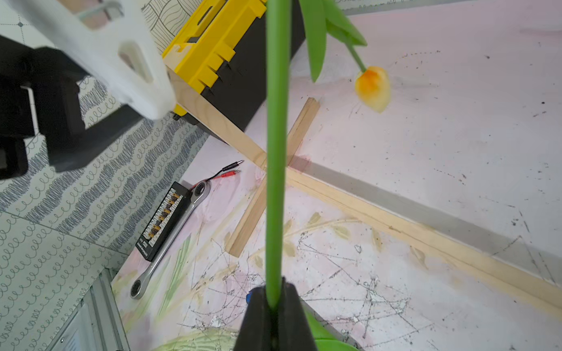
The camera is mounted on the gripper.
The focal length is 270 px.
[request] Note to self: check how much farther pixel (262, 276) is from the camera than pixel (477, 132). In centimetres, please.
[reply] 7.3
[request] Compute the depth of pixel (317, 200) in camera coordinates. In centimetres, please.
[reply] 39.5
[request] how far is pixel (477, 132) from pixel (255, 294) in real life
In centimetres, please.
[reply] 33.5
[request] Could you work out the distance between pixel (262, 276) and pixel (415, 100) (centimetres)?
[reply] 31.1
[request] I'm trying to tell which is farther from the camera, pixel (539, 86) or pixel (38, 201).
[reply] pixel (38, 201)
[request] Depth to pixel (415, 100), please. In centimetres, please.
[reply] 37.6
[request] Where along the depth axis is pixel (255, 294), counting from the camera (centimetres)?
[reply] 8.9
